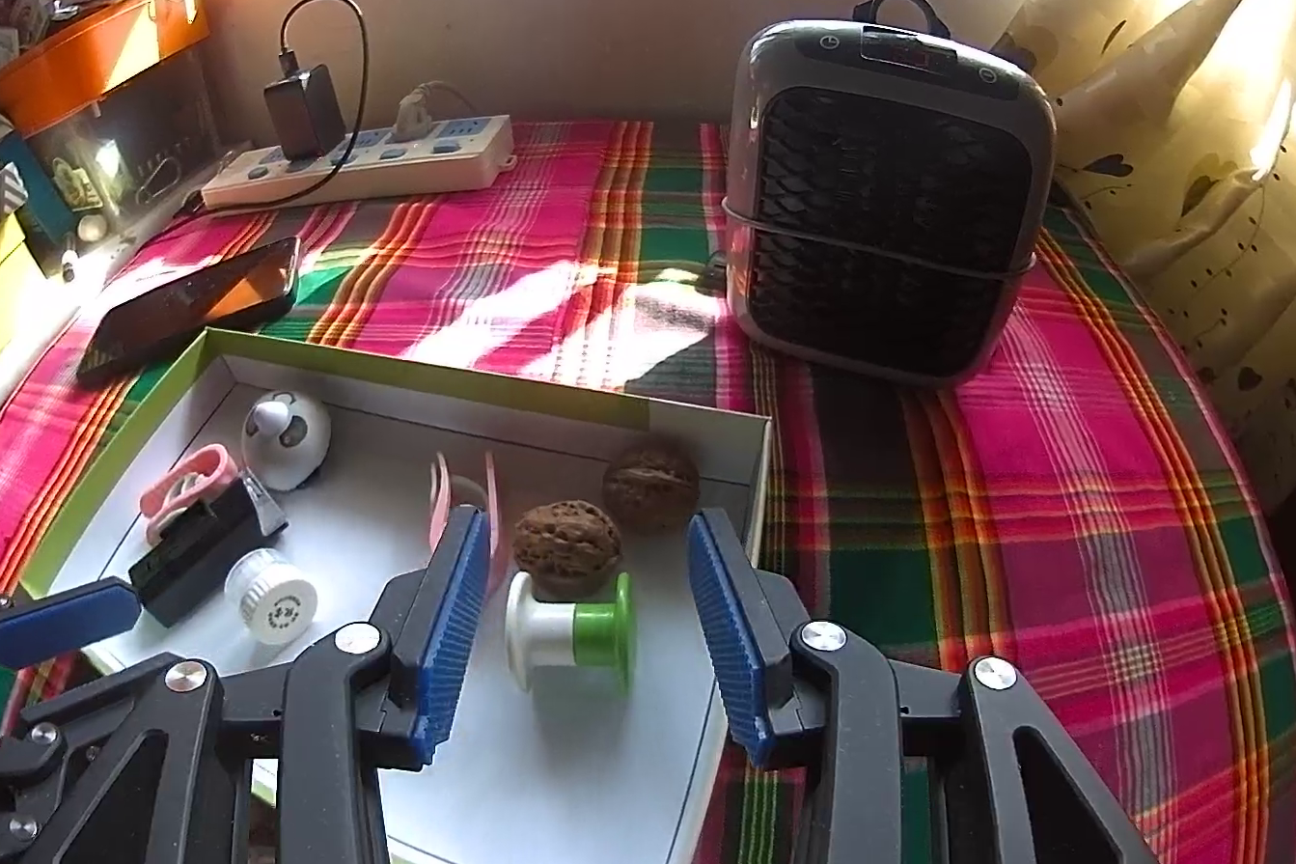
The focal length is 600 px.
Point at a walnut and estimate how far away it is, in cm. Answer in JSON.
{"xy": [564, 543], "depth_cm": 15.6}
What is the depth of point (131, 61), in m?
0.357
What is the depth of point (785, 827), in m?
0.115
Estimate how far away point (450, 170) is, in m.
0.360
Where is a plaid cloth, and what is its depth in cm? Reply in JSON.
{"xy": [1061, 513], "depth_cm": 16.6}
